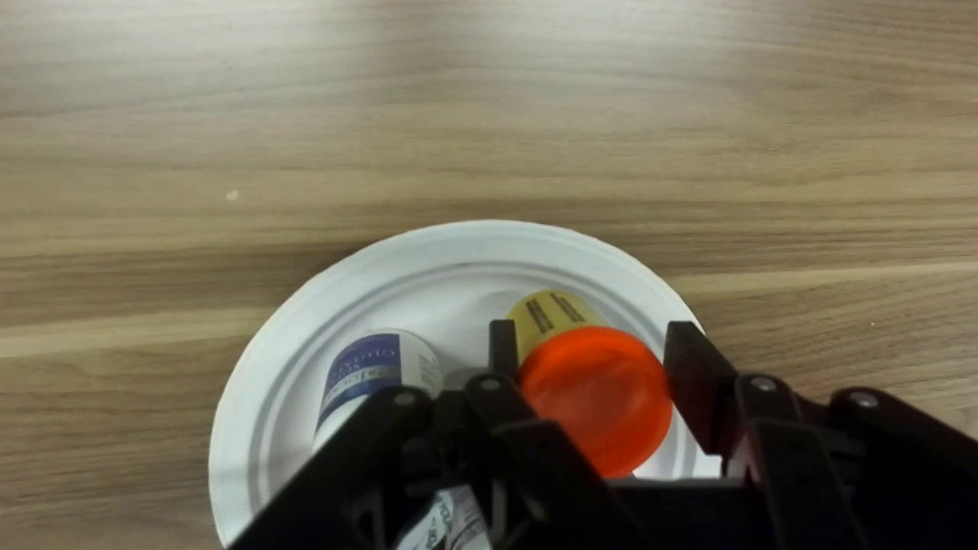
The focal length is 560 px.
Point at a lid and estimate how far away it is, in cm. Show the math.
Position in the image: (600, 405)
Edge pixels: (550, 339), (659, 444)
Apparent size = √((659 − 550)² + (444 − 339)²) = 151 px
Physical size ≈ 4.6 cm
Depth = focal length × physical size / apparent size = 560 × 4.6 / 151 = 17.1 cm
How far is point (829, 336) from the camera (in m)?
0.269
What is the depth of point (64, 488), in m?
0.228
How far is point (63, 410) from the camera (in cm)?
22.0
